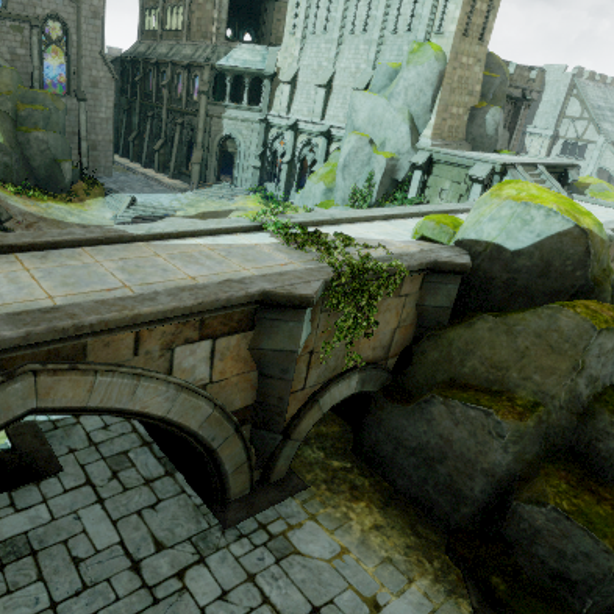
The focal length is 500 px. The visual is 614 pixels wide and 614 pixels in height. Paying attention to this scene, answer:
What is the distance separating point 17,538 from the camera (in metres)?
8.70

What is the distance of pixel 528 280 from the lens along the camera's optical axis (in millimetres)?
12618

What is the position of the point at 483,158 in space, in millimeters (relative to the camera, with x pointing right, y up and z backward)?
(8442, 7366, -26050)

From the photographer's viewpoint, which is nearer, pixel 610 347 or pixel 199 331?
pixel 199 331

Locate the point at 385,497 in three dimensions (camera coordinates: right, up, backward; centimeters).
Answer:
(166, -430, -1189)

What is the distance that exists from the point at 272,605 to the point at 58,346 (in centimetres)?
593

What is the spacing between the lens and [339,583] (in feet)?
31.4

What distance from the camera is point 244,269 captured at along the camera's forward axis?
9.98 m

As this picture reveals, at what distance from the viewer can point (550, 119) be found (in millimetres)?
65646

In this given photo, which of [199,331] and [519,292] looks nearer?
[199,331]

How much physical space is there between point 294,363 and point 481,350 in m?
4.63

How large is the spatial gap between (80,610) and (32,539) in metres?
1.76

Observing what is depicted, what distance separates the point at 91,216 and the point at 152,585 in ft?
88.3

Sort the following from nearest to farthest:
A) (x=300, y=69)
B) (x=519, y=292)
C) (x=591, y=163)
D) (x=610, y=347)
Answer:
1. (x=610, y=347)
2. (x=519, y=292)
3. (x=300, y=69)
4. (x=591, y=163)

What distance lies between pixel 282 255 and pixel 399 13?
24230mm

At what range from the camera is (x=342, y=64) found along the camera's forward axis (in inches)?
1254

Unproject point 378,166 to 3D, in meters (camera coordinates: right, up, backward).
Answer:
(3.75, 7.81, -28.30)

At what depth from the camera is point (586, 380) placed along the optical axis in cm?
1054

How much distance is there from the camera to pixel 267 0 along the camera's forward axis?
3736 centimetres

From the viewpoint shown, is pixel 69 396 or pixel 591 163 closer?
pixel 69 396

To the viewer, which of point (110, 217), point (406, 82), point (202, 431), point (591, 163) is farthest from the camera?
point (591, 163)

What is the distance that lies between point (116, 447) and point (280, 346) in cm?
524

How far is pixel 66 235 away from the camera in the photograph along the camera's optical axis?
937cm
